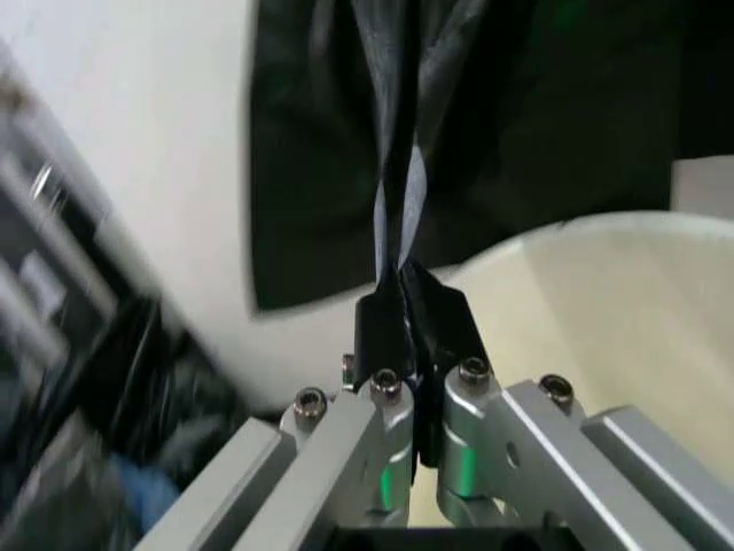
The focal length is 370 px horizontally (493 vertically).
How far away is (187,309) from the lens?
0.764 m

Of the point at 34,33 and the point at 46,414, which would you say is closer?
the point at 34,33

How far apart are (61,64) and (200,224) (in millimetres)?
275

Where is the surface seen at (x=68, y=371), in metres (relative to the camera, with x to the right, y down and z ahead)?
(-0.647, 0.153, 0.807)

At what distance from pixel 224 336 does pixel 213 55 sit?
426mm

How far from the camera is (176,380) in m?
0.727

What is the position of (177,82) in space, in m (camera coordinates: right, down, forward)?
(-0.257, -0.204, 0.511)

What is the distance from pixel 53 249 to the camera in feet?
3.373

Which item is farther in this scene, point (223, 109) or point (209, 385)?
point (209, 385)

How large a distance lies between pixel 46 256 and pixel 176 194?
69.6 cm

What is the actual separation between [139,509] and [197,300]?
0.303 m

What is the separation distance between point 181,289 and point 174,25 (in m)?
0.391

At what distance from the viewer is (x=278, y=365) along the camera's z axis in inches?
28.65

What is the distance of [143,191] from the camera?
643 mm

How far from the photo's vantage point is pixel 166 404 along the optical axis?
0.716 m

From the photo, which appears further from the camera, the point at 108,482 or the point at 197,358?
the point at 197,358

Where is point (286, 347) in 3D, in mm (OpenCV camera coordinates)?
(-143, 96, 691)

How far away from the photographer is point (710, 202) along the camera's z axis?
0.332 m

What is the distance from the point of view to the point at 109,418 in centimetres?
78.4

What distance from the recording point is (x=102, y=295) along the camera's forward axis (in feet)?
3.493

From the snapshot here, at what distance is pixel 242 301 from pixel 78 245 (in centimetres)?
72.7
